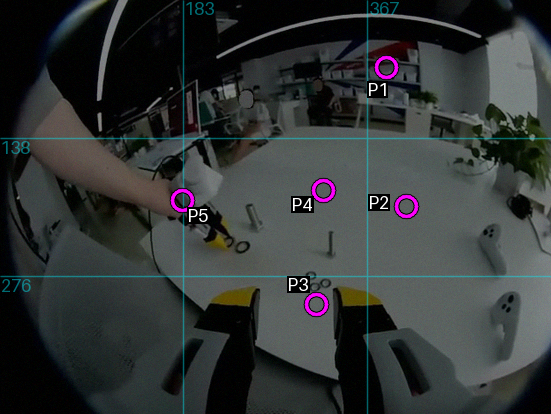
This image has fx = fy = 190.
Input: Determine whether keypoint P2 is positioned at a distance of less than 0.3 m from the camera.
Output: No.
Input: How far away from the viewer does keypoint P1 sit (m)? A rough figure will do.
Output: 3.18 m.
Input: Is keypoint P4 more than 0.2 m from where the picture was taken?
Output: Yes.
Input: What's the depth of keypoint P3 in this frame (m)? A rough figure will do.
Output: 0.26 m.
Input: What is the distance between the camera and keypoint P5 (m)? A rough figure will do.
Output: 0.29 m.
